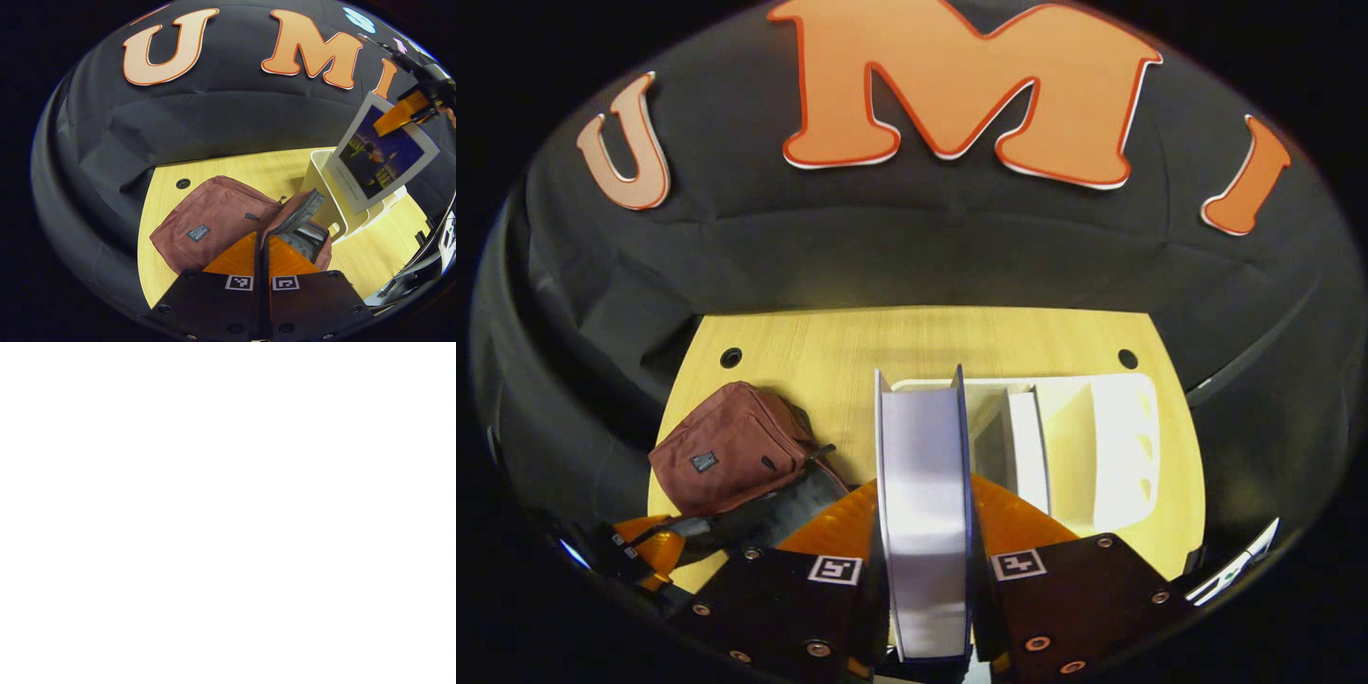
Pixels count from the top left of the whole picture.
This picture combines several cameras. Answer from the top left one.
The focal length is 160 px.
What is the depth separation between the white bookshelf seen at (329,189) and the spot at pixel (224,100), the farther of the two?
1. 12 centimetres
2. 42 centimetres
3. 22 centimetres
1.
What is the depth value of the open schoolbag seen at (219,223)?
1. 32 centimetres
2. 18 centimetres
1.
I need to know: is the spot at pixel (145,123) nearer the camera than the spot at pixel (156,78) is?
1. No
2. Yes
1.
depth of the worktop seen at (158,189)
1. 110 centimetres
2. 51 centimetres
2.
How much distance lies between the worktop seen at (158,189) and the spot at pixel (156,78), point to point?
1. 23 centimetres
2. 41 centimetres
2.
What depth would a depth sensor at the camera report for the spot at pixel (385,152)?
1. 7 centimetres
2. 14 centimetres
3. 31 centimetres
2.
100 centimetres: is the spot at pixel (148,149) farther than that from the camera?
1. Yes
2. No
2.
